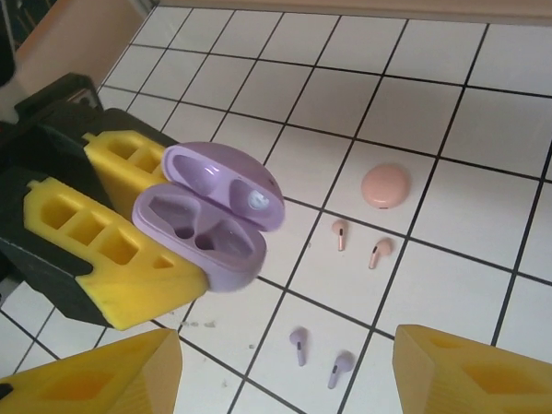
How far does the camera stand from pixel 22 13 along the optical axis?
1.983ft

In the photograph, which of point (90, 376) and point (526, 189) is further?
point (526, 189)

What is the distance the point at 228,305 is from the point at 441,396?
36.6 centimetres

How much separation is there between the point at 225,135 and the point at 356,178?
8.06 inches

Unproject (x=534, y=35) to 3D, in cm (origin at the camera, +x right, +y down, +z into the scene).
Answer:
(30.2, -20.0, 42.2)

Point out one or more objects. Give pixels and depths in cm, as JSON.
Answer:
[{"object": "closed pink case", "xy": [385, 184], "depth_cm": 39.1}, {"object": "pink earbuds", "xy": [339, 232], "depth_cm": 40.0}, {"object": "lilac earbuds", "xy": [300, 344], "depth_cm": 36.2}, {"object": "open lilac case", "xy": [205, 222], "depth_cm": 12.6}, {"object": "tiled table", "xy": [463, 105], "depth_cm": 41.7}]

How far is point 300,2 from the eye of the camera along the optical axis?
58.4cm

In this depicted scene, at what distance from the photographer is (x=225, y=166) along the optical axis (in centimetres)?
12.0

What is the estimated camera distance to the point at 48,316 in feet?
1.630

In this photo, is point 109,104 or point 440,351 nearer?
point 440,351

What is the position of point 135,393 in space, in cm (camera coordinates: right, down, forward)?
(-2.6, 3.5, 6.7)

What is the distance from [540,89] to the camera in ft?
1.291

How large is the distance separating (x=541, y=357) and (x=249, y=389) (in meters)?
0.266

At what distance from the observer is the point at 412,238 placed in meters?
0.376

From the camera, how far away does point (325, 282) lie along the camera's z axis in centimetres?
38.7

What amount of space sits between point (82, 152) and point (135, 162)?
20 millimetres

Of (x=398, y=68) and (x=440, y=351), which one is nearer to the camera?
(x=440, y=351)

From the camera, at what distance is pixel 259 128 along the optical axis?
0.506 meters
